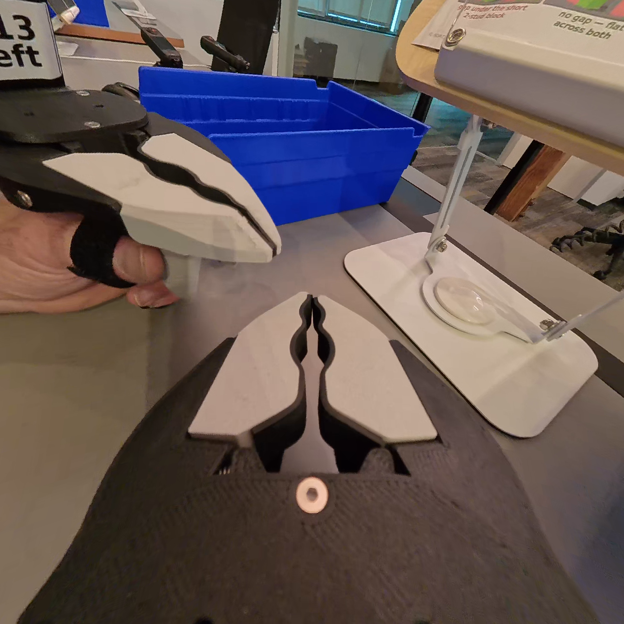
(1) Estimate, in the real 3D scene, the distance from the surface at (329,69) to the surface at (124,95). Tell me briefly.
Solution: Just about 551.7 centimeters.
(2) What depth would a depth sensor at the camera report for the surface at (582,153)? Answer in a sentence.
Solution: That's 13.9 centimeters.
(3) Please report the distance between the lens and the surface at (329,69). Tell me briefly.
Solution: Approximately 458.1 centimeters.
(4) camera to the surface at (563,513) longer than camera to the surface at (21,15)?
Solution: yes
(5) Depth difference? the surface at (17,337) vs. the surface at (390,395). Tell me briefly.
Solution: Roughly 10.3 centimeters farther from the camera.
